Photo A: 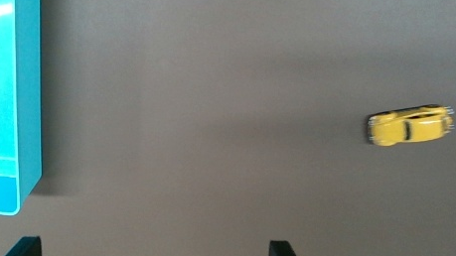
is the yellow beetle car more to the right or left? Right
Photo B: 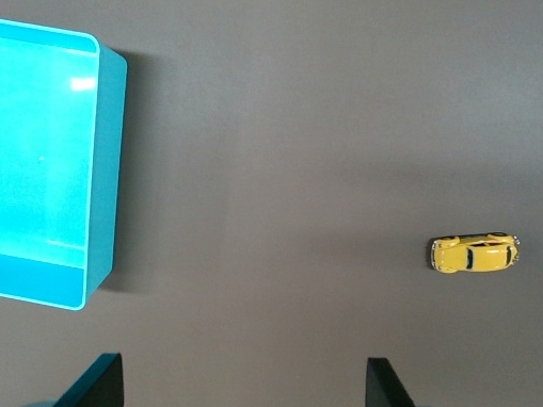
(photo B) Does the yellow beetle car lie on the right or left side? Right
